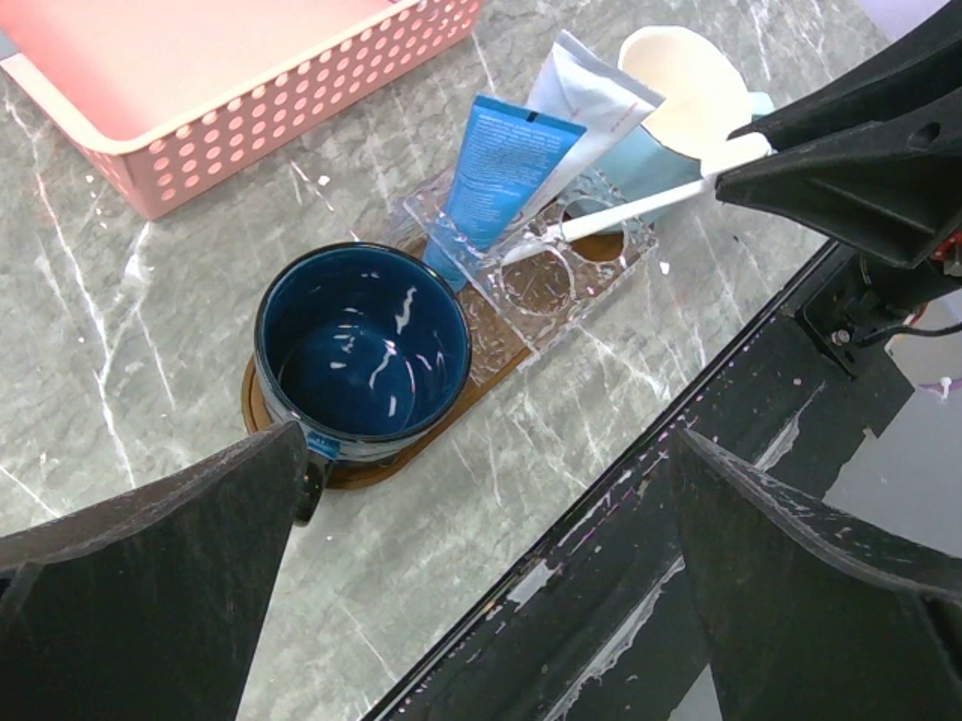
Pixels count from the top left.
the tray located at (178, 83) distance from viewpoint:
15.4 inches.
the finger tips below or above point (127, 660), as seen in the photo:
Above.
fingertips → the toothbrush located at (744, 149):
7.0 inches.
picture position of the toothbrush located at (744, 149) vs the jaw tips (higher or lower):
Higher.
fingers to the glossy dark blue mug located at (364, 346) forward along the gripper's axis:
5.6 inches.
